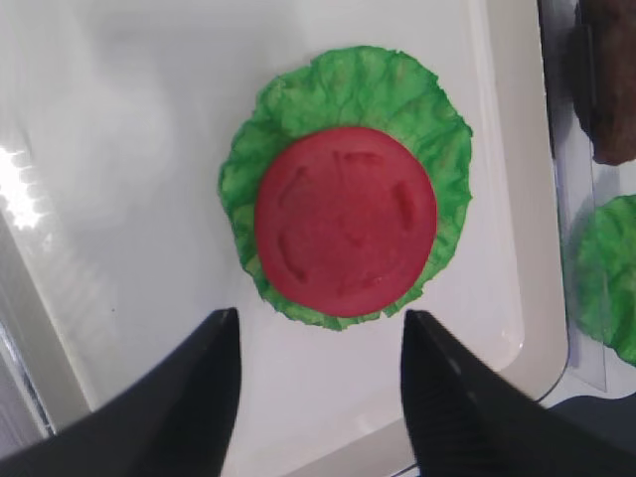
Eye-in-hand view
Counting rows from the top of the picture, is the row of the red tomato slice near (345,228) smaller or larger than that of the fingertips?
Smaller.
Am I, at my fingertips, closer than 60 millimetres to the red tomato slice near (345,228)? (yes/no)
No.
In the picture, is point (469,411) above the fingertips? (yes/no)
No.
